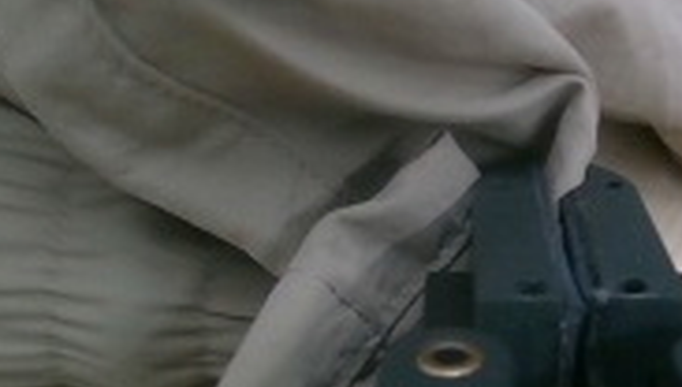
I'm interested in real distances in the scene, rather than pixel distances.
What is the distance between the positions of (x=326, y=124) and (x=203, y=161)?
0.016 metres

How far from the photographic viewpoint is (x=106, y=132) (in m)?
0.102

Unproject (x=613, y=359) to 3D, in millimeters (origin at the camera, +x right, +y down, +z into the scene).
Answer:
(26, 16, 75)

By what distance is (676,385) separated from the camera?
66 mm

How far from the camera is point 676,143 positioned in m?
0.168

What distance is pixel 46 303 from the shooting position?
0.344 feet

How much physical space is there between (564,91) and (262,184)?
40mm

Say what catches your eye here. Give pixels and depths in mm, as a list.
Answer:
- ribbed cuff (50, 292): 105 mm

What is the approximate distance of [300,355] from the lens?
0.091 meters

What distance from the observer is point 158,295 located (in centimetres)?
10.8

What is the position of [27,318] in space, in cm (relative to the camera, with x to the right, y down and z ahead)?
(-3.7, 1.5, 10.4)

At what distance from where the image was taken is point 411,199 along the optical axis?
9.7cm

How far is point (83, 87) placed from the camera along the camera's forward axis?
100mm
